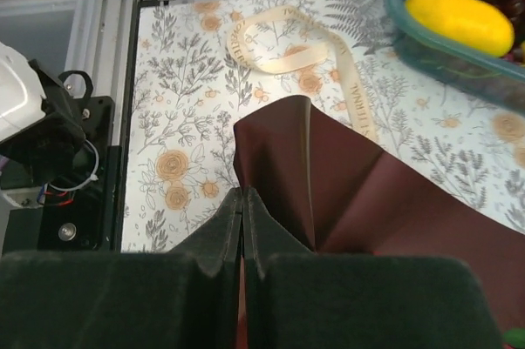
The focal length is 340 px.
Query: Which sideways direction is away from the fruit bowl at pixel column 494, row 79 for the gripper, left or right?
Result: left
Query: Is rightward gripper motion going to take it away from the beige ribbon at pixel column 357, row 103?
Result: no
